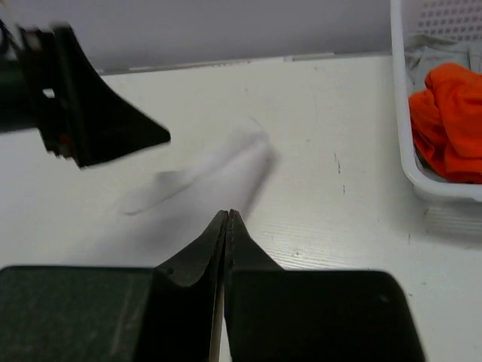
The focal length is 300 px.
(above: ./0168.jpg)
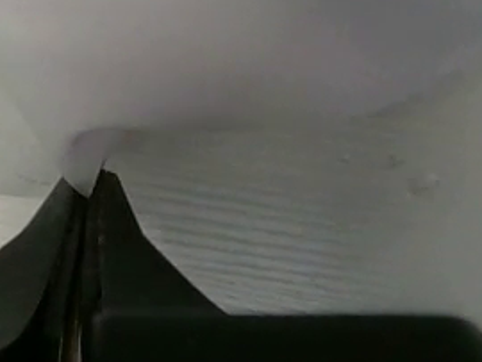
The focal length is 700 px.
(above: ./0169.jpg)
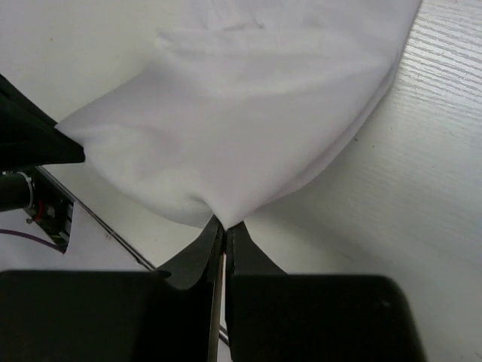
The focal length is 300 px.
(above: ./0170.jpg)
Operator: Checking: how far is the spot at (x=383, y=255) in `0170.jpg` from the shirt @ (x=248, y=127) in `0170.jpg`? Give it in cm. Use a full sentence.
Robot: Measured in 3D, the distance from the spot at (x=383, y=255) in `0170.jpg` to the shirt @ (x=248, y=127) in `0170.jpg` is 14.8 cm.
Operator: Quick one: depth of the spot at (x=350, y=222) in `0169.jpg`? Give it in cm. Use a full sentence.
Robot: The estimated depth of the spot at (x=350, y=222) in `0169.jpg` from the camera is 15.2 cm.
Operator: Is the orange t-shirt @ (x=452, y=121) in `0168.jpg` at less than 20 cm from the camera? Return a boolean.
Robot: False
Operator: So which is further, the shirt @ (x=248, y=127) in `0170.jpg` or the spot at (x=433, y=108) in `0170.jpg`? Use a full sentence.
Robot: Between the shirt @ (x=248, y=127) in `0170.jpg` and the spot at (x=433, y=108) in `0170.jpg`, the one lying at greater depth is the shirt @ (x=248, y=127) in `0170.jpg`.
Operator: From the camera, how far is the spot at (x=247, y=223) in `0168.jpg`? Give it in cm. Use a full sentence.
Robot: In camera coordinates, the spot at (x=247, y=223) in `0168.jpg` has a depth of 43.5 cm.
